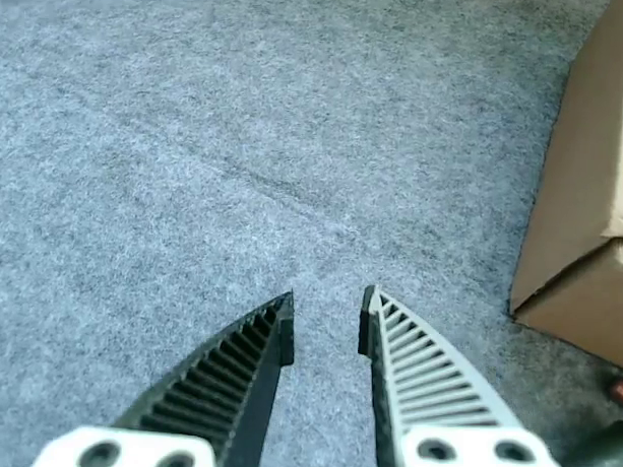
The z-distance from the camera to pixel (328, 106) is 8.8 inches.
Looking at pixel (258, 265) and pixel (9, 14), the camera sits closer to pixel (258, 265).
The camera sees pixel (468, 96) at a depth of 9.2 inches.
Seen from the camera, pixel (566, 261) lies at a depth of 5.5 inches.
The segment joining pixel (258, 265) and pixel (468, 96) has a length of 5.6 inches.
